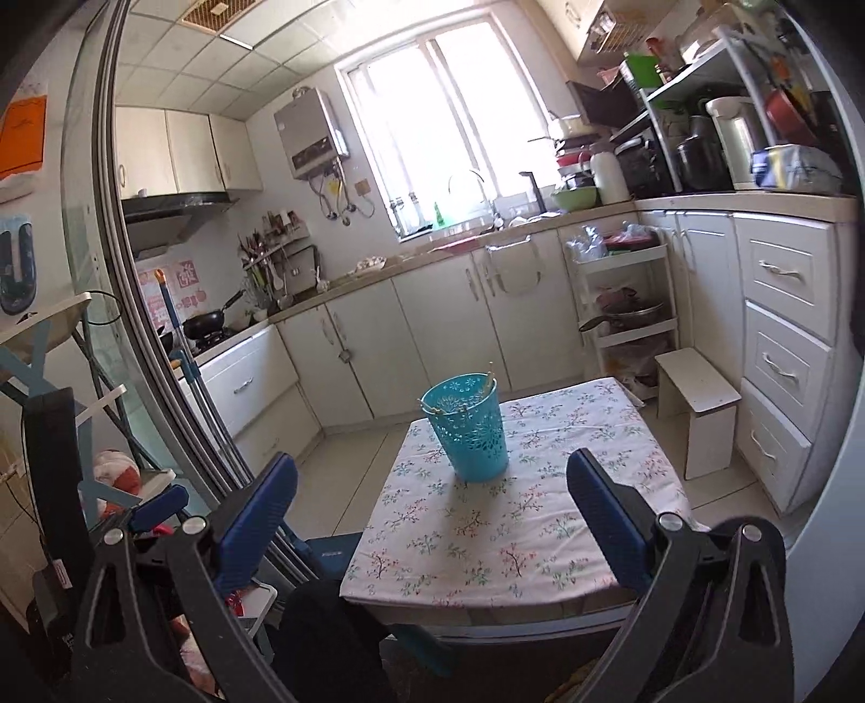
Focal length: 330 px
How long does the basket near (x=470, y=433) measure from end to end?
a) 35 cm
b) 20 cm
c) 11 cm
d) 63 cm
b
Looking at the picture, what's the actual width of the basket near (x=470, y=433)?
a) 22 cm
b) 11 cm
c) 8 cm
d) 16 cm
b
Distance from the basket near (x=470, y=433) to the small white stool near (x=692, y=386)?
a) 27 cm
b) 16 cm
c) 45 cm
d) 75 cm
d
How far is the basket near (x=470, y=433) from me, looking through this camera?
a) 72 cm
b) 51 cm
b
